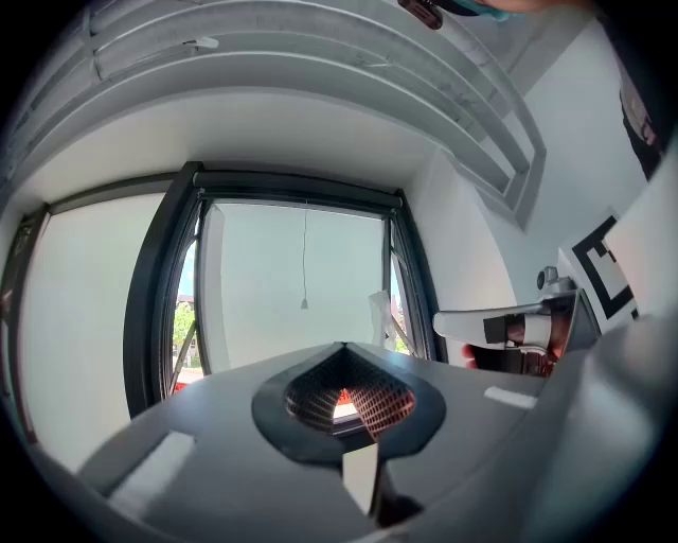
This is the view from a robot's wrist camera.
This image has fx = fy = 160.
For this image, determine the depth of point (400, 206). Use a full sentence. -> The depth of point (400, 206) is 65.9 cm.
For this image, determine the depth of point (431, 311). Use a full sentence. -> The depth of point (431, 311) is 49.7 cm.
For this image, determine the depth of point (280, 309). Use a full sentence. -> The depth of point (280, 309) is 58.8 cm.
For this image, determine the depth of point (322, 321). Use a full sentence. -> The depth of point (322, 321) is 63.6 cm.
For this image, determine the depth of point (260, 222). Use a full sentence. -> The depth of point (260, 222) is 58.3 cm.
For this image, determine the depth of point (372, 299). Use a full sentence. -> The depth of point (372, 299) is 69.7 cm.
